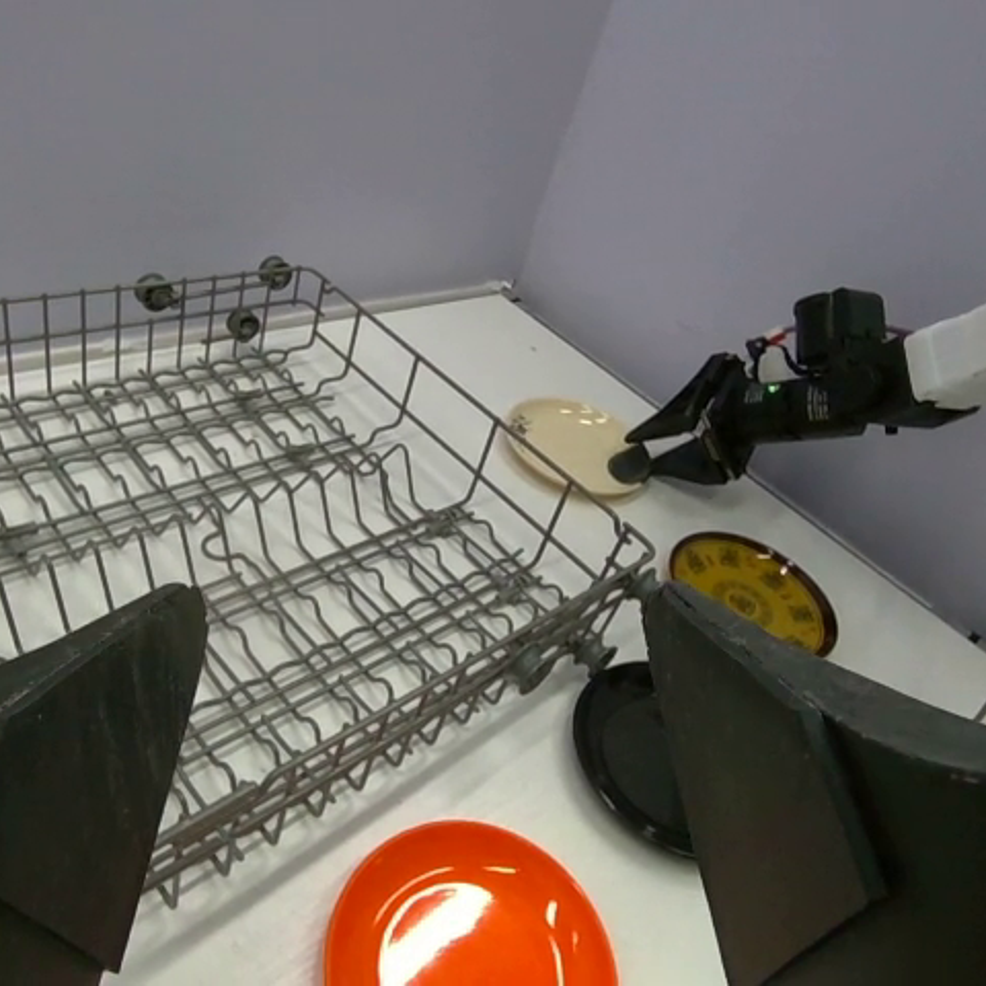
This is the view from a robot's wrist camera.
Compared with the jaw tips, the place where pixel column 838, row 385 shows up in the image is higher.
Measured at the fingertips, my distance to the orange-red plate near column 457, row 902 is 0.344 m.
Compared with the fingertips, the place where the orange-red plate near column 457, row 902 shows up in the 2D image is lower.
